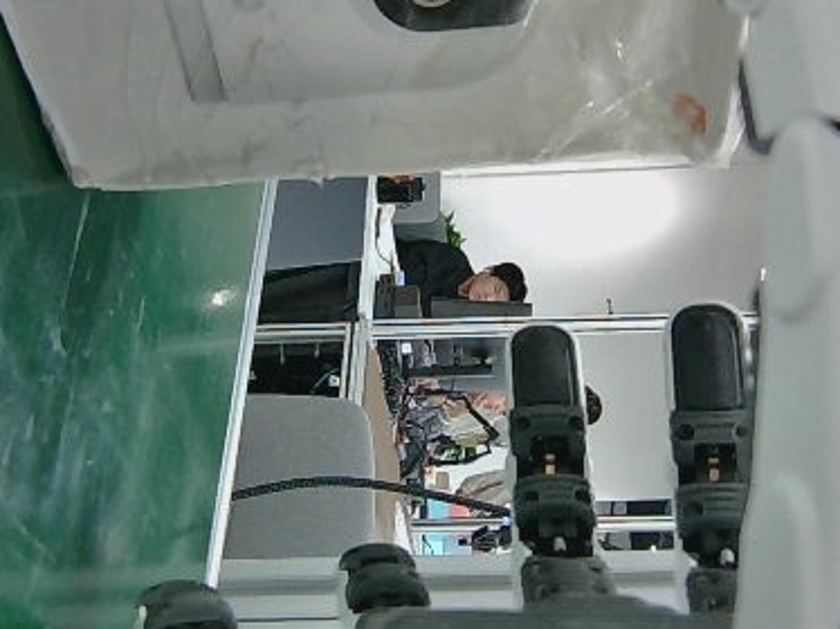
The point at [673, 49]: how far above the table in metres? Relative to the table, the height of the point at [673, 49] is 0.13 m.
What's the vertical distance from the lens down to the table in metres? The camera is 0.10 m above the table.
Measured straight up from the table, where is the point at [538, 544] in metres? The point at [538, 544] is 0.10 m above the table.
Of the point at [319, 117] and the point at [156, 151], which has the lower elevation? The one that's lower is the point at [156, 151].
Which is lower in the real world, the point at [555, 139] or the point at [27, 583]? Of the point at [555, 139] and the point at [27, 583], the point at [27, 583] is lower.
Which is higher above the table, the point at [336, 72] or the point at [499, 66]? Of the point at [336, 72] and the point at [499, 66], the point at [499, 66] is higher.
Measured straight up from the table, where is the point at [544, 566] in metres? Relative to the table, the height of the point at [544, 566] is 0.11 m.
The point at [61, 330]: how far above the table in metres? Relative to the table, the height of the point at [61, 330] is 0.00 m.
